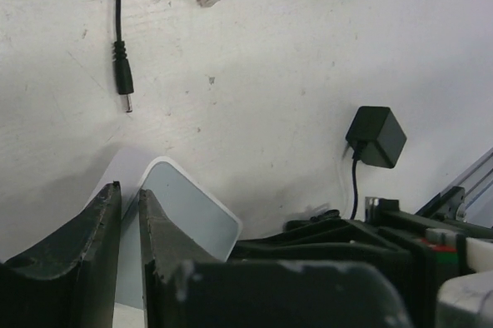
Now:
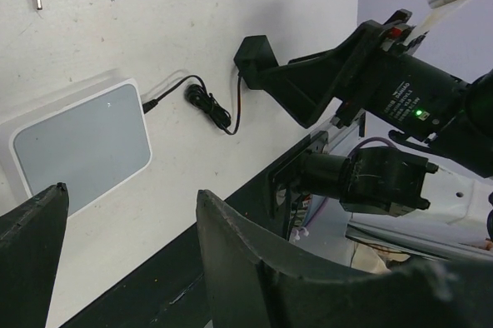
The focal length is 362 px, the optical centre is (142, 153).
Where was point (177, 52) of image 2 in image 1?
[285, 127]
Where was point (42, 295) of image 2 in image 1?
on the gripper
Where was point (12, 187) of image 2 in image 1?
hidden
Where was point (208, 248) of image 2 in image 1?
on the gripper
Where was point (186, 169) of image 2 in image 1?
hidden
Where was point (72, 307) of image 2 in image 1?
out of view
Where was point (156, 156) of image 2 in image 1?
hidden
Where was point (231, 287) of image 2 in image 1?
on the gripper
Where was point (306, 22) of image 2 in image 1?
[443, 62]
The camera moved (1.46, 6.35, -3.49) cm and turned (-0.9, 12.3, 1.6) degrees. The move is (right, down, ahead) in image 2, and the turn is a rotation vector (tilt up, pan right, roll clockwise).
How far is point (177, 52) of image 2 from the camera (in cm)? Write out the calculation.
In image 1: (285, 127)
Lens distortion: small
Without the rotation = (285, 127) rotated by (0.9, -12.3, -1.6) degrees = (200, 120)
Shift in y = 120 - 52 = 68 px
Pixels from centre = 120 - 153 = -33 px
Depth = (focal length * move down - pixels from centre * move ahead) / shift = (362 * 6.35 - (-33) * (-3.49)) / 68 = (2298.7 - 115.17) / 68 = 2183.53 / 68 = 32.1 cm
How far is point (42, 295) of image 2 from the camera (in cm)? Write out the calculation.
In image 1: it moves with the camera, so can't triangulate
Depth: about 11.7 cm
